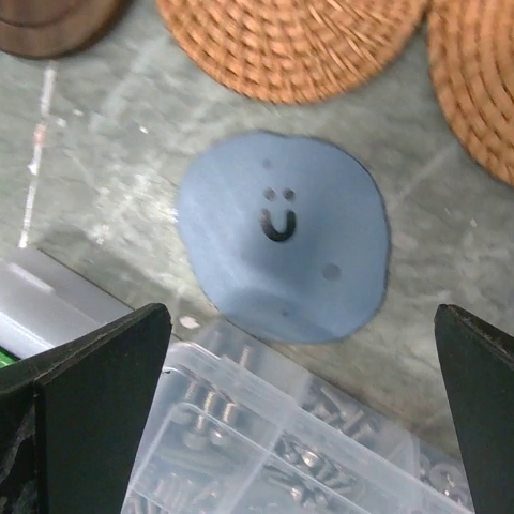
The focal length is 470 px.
### Which side edge of the frame is the ringed dark wooden coaster at (38, 29) farthest from: right or left?
a: left
b: right
b: right

### Say someone nudges the ringed dark wooden coaster at (38, 29) straight toward the middle of the picture. Would it slide left or right?
a: right
b: left
a: right

